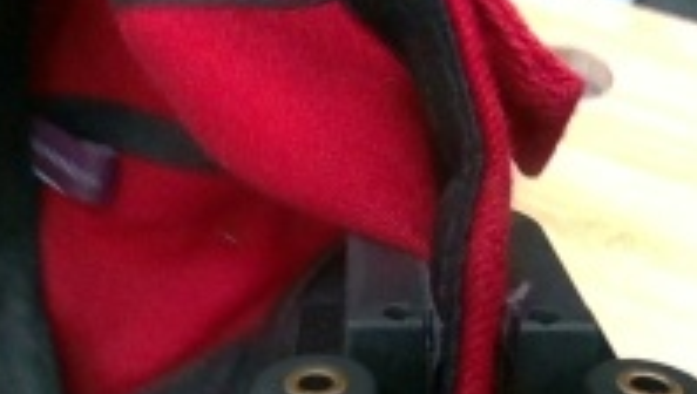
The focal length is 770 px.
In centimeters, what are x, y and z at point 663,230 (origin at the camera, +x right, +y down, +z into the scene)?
(14.2, 1.5, 34.2)

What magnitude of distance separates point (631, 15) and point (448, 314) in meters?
0.428

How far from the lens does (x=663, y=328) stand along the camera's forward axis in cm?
30.4

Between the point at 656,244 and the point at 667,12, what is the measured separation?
1.392 meters

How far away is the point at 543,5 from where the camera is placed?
47.1 cm

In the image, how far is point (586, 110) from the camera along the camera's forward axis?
0.401 m

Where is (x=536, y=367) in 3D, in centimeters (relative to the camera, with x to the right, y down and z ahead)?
(1.9, 1.8, 7.8)

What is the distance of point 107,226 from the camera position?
16.8 cm

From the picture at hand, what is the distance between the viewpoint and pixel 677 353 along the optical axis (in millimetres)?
296

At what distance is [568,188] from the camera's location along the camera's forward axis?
36.1 centimetres

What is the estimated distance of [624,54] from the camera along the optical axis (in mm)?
437

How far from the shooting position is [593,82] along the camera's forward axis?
0.417 metres

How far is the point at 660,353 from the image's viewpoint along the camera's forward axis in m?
0.296

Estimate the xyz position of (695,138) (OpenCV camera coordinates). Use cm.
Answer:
(17.5, -2.9, 38.5)
